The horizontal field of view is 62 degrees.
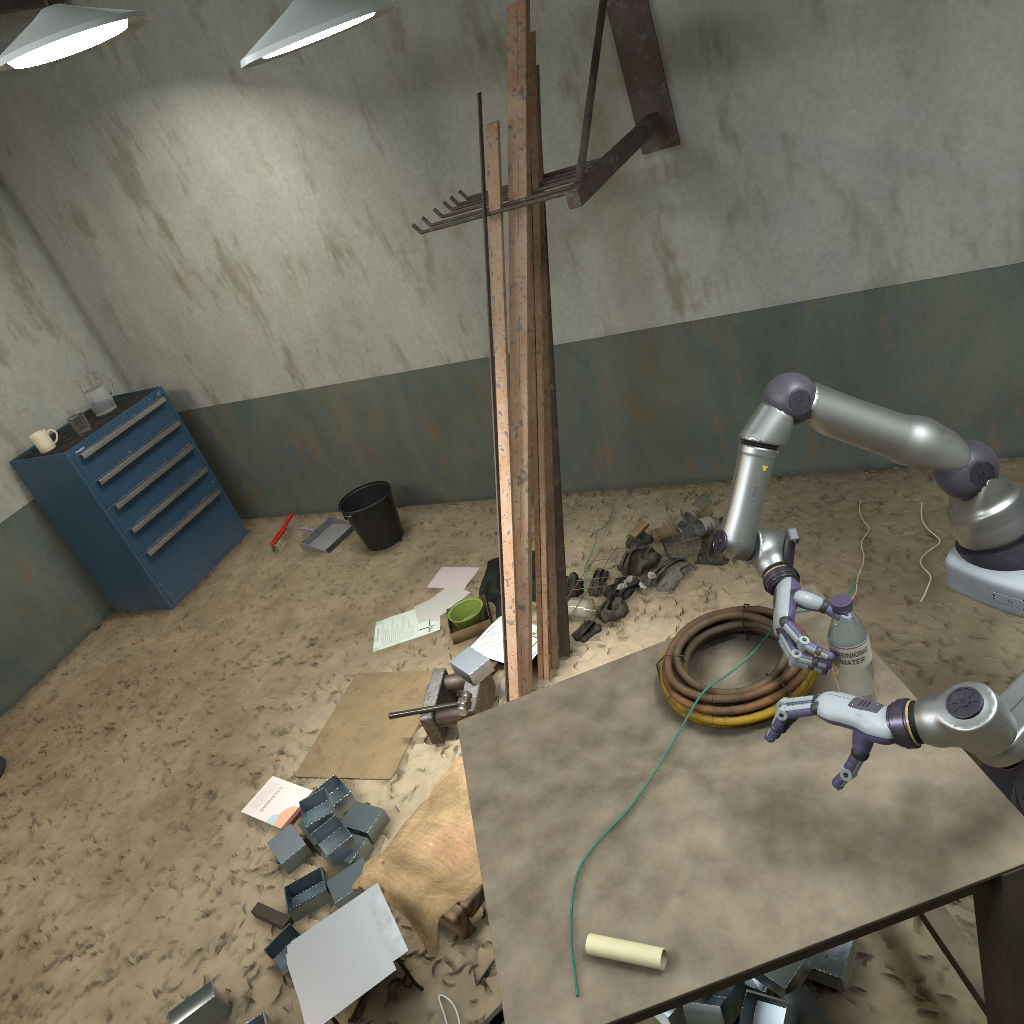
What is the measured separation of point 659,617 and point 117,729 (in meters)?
2.39

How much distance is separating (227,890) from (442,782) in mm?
764

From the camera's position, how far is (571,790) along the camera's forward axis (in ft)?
5.00

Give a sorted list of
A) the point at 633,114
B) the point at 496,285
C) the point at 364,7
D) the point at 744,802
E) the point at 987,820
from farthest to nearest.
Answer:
the point at 633,114 > the point at 496,285 > the point at 364,7 > the point at 744,802 > the point at 987,820

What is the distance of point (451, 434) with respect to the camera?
162.59 inches

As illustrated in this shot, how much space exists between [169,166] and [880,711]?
3849 mm

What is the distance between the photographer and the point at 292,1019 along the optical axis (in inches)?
87.63

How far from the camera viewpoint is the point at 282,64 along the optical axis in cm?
334.7

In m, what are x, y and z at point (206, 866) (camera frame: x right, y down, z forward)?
(-1.010, 1.172, 2.800)

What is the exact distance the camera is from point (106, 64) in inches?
143.63

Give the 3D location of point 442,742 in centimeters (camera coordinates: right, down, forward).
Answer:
(-23.8, 78.9, 290.0)

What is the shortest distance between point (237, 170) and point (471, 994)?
3.33 metres

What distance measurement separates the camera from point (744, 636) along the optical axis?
5.591 feet

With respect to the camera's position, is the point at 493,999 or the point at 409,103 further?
the point at 409,103

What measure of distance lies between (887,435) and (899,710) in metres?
0.60

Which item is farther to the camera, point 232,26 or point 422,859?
point 232,26

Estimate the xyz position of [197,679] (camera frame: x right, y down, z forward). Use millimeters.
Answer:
(-1409, 750, 3793)

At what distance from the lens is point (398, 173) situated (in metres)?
3.43

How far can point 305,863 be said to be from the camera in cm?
266.7

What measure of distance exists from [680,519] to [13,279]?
353.2 cm

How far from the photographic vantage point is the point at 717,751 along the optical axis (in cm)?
148.7

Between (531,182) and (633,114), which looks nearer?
(531,182)

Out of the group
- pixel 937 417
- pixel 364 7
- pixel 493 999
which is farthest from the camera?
pixel 937 417
